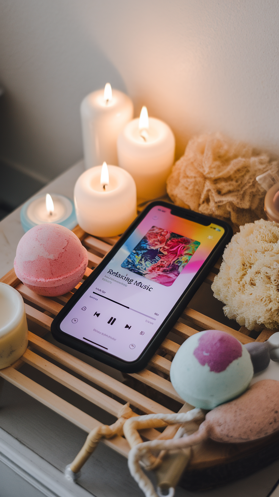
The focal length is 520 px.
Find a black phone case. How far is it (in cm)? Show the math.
Pixel: (173, 311)
Opposite edges: (85, 353), (216, 219)
Size in the image = sqrt((216 - 85)^2 + (353 - 219)^2) = 187 px
Real size: about 14.5 cm
Distance = focal length * real size / size in the image = 520 * 14.5 / 187 = 40.3 cm
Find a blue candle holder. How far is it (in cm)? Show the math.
Pixel: (42, 214)
Opposite edges: (20, 213), (75, 211)
Size in the image = sqrt((75 - 20)^2 + (213 - 211)^2) = 55 px
Real size: about 5.3 cm
Distance = focal length * real size / size in the image = 520 * 5.3 / 55 = 50.1 cm
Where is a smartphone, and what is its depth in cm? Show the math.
Pixel: (142, 286)
Opposite edges: (82, 352), (205, 216)
Size in the image = sqrt((205 - 82)^2 + (352 - 216)^2) = 183 px
Real size: about 14.6 cm
Distance = focal length * real size / size in the image = 520 * 14.6 / 183 = 41.5 cm
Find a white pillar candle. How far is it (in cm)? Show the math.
Pixel: (147, 154)
Opposite edges: (142, 108), (152, 197)
Size in the image = sqrt((152 - 142)^2 + (197 - 108)^2) = 90 px
Real size: about 8.5 cm
Distance = focal length * real size / size in the image = 520 * 8.5 / 90 = 49.1 cm
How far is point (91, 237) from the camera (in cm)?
47.3
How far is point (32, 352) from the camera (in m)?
0.391
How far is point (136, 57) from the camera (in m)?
0.492
